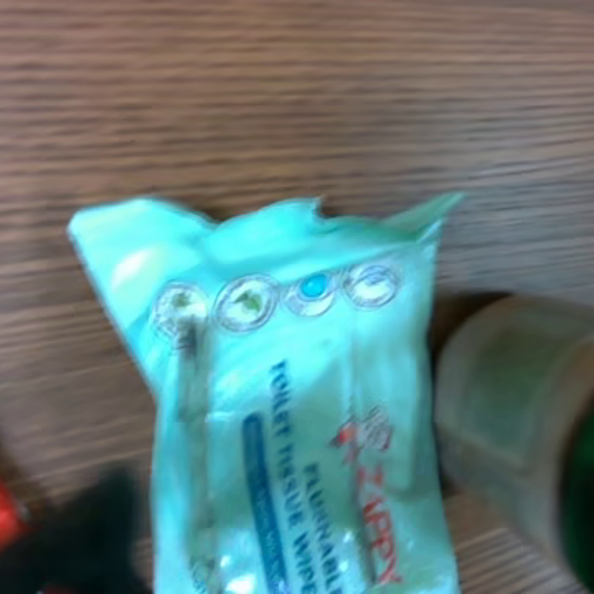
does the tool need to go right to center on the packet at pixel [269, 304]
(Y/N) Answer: N
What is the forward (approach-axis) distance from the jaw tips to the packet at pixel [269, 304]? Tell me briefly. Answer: Roughly 30mm.
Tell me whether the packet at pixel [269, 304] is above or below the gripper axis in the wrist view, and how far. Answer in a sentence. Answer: It's 21mm up.
